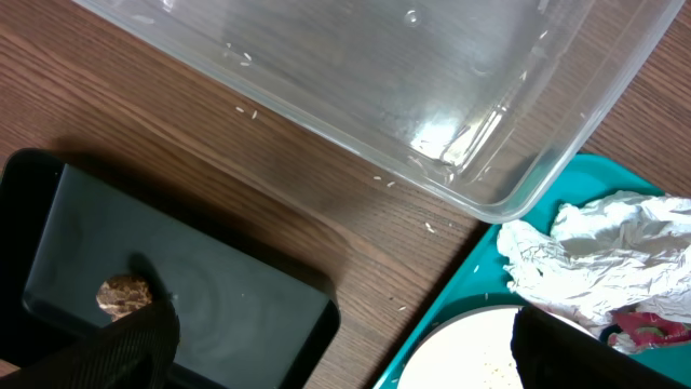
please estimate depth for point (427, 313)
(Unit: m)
0.294
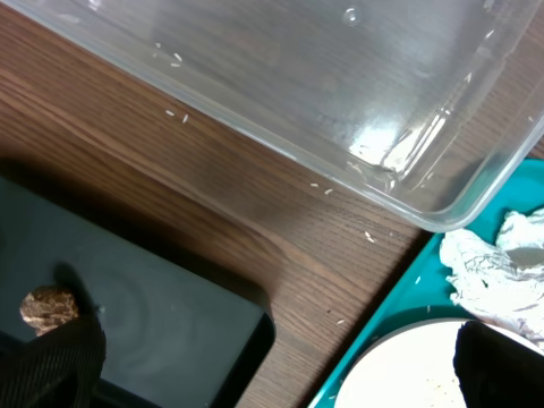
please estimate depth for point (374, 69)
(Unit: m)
0.258
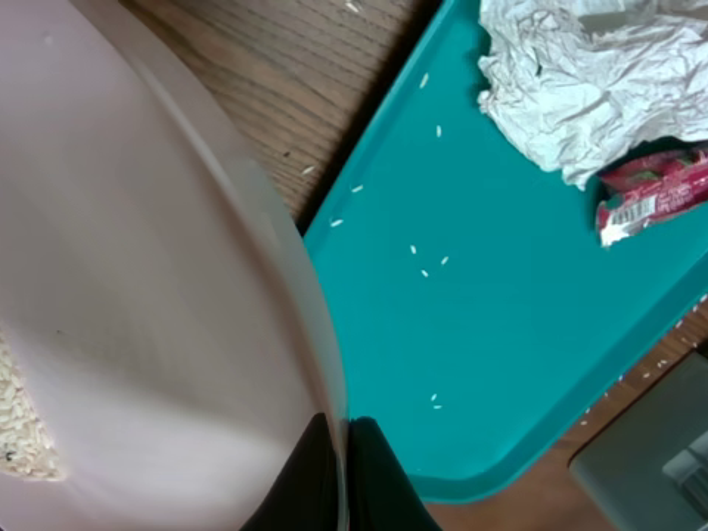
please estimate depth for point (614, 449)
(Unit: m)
0.453
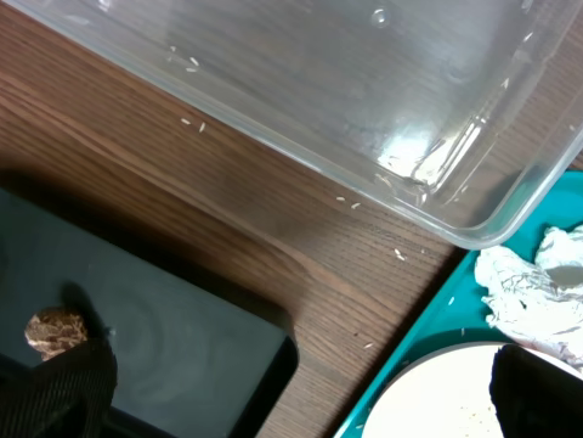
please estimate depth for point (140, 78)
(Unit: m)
0.272
